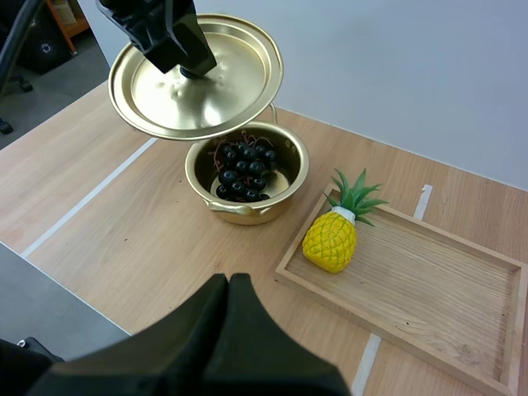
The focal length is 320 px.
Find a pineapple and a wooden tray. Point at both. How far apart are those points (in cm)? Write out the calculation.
Pineapple: pixel (328, 243), depth ~ 36.0 cm
Wooden tray: pixel (439, 294), depth ~ 37.6 cm
Gap across the image ~ 14.9 cm
Depth gap = 37.6 - 36.0 = 1.6 cm
Total distance = sqrt(gap across the image**2 + depth gap**2) = sqrt(14.9**2 + 1.6**2) = 15.0 cm
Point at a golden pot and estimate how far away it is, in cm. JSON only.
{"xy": [196, 162], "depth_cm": 44.1}
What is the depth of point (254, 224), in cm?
45.2
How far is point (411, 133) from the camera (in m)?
0.509
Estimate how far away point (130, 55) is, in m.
0.317
